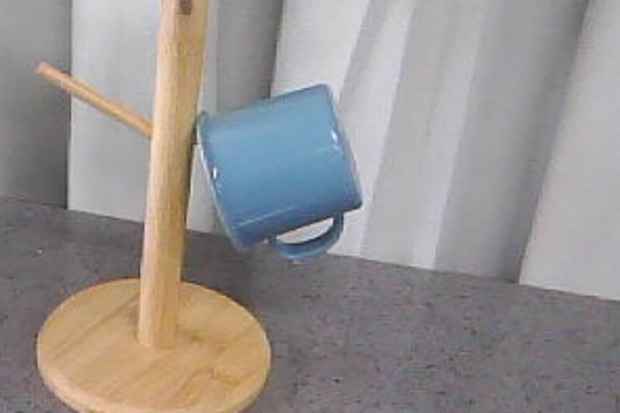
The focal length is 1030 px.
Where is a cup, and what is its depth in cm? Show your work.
Location: (277, 158)
Opposite edges: (214, 197), (353, 159)
Apparent span = √((353 - 214)² + (197 - 159)²) = 144 px
True span ≈ 6.9 cm
Depth = focal length × true span / apparent span = 1030 × 6.9 / 144 = 49.4 cm
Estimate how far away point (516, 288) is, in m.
0.694
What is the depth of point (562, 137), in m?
0.644
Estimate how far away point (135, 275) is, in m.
0.660
